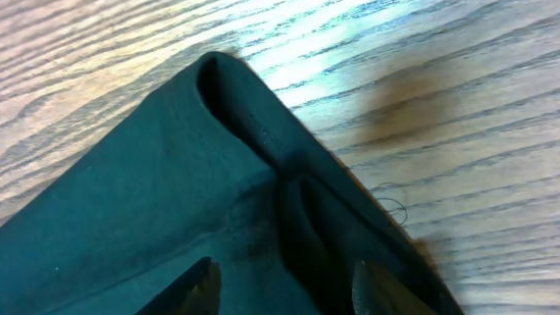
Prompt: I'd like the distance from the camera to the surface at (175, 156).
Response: 146 millimeters

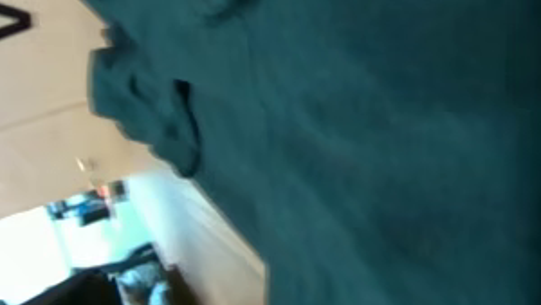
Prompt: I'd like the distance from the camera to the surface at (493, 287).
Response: 102 millimeters

